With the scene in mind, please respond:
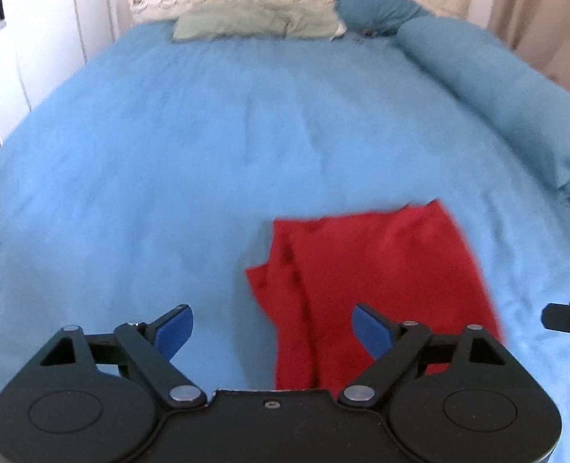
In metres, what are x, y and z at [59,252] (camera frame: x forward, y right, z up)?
(0.262, -0.257, -0.024)

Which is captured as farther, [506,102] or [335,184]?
[506,102]

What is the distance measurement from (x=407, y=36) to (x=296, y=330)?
1.078m

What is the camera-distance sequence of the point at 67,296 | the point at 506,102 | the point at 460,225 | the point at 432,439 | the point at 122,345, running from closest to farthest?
1. the point at 432,439
2. the point at 122,345
3. the point at 67,296
4. the point at 460,225
5. the point at 506,102

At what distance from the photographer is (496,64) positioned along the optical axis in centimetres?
48.7

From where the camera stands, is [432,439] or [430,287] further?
[430,287]

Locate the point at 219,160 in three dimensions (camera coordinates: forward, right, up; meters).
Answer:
(0.379, -0.087, 0.095)

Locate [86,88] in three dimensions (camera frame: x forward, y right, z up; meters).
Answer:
(0.550, -0.495, 0.366)

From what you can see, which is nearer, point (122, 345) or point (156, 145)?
point (122, 345)

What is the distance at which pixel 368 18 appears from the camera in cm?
100.2

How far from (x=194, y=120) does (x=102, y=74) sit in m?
0.460

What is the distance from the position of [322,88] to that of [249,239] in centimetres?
42.5

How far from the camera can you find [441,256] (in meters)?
0.274

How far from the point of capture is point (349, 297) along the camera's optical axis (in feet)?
0.812

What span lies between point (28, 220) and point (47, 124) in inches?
12.02

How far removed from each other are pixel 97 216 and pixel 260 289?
0.721 ft

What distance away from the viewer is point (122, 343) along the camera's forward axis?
75 mm

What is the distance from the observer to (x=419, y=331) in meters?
0.090

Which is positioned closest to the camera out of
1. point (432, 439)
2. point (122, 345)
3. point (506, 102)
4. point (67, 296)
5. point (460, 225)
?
point (432, 439)

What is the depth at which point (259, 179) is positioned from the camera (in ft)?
1.176

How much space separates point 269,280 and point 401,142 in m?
0.343

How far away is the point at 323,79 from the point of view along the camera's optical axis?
0.602 m

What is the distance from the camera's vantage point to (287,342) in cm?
21.9
